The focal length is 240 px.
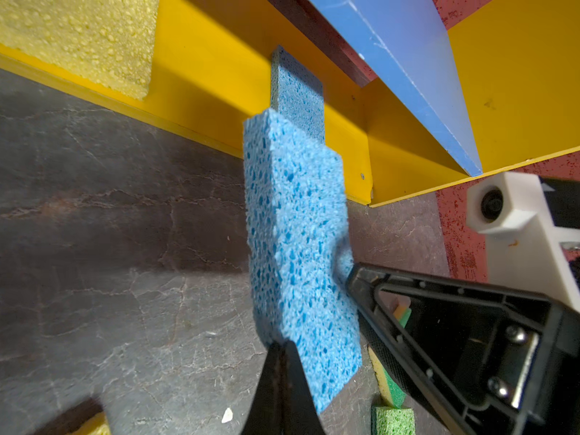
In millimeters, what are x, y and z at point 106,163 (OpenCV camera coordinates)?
(-119, -33, 154)

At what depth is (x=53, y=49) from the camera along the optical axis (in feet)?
0.41

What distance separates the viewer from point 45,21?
0.12m

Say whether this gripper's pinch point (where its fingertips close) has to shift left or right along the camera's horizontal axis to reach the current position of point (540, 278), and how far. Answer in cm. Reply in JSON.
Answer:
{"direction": "right", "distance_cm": 13.2}

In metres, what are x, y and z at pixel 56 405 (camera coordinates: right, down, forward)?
(-0.117, 0.088, 0.119)

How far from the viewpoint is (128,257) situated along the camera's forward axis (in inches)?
6.03

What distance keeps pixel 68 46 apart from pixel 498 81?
0.40 meters

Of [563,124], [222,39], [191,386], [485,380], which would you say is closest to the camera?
[485,380]

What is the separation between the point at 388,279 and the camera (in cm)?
11.9

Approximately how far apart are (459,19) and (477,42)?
0.552 feet

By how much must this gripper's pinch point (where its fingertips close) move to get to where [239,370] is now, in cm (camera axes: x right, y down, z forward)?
(-3.6, 6.1, 9.4)

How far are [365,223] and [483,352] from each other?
0.887ft

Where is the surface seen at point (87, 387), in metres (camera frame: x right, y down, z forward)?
(-0.109, 0.086, 0.128)

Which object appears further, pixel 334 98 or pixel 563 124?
pixel 334 98

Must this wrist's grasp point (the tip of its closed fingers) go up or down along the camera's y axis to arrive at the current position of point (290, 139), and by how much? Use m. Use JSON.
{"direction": "up", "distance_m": 0.083}

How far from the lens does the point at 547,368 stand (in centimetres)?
9.8

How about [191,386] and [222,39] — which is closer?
[191,386]

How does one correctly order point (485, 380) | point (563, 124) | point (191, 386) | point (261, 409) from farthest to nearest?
point (563, 124)
point (191, 386)
point (485, 380)
point (261, 409)

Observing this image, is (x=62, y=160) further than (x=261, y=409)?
Yes

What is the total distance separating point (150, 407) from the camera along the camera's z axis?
0.479ft

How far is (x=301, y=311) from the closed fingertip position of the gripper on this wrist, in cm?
1.6

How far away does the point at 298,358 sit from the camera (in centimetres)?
8.5

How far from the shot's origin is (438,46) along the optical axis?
0.26m

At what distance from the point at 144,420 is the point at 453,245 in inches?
28.92

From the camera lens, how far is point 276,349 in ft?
0.29

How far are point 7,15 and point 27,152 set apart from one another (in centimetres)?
6.1

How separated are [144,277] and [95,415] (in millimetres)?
69
